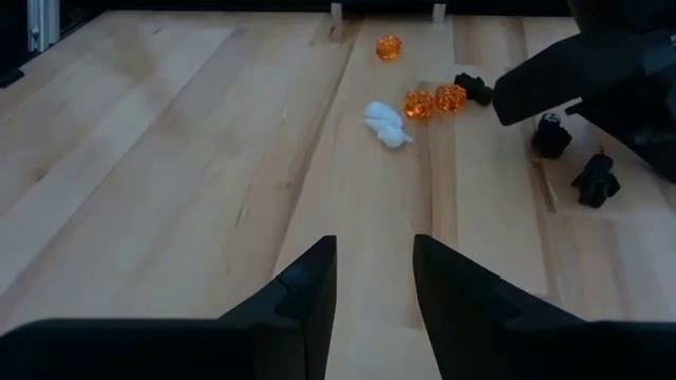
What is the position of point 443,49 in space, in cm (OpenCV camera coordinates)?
(9.3, -13.0, 31.2)

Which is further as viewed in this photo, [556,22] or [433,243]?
[556,22]

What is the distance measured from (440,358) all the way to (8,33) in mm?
507

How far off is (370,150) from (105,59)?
11.71 inches

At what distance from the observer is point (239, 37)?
35.1 centimetres

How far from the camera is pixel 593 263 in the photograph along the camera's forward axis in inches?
6.59

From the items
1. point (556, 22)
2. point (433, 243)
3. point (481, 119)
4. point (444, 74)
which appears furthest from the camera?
point (556, 22)

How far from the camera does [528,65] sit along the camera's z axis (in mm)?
171

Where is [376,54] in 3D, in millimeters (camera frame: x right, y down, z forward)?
(32, -125, 312)

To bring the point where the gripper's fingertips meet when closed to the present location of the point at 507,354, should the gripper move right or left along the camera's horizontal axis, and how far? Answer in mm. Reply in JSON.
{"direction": "right", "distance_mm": 17}

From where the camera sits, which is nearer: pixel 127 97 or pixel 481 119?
pixel 481 119

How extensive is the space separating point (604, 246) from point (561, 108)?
0.382 ft

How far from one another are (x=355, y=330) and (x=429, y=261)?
80 mm

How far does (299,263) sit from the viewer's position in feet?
0.271

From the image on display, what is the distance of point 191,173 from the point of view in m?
0.226

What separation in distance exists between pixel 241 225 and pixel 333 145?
83 mm

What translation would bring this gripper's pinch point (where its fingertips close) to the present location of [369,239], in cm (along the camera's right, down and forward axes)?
(0.4, 0.7, 7.5)

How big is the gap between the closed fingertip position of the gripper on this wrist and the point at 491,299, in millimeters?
47

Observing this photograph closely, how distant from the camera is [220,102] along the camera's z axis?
277 millimetres

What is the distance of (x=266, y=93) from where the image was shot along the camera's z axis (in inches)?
11.10

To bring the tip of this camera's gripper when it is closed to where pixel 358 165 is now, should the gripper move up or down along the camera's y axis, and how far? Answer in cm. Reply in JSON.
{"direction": "up", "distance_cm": 3.5}

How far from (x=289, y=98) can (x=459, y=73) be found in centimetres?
14.2

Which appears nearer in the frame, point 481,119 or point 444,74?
point 481,119

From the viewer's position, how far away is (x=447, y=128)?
9.41 inches

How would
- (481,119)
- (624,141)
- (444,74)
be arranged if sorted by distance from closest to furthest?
(624,141)
(481,119)
(444,74)

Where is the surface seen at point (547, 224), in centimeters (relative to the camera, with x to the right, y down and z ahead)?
(11.1, 1.8, 18.3)

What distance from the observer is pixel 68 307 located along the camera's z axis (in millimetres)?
168
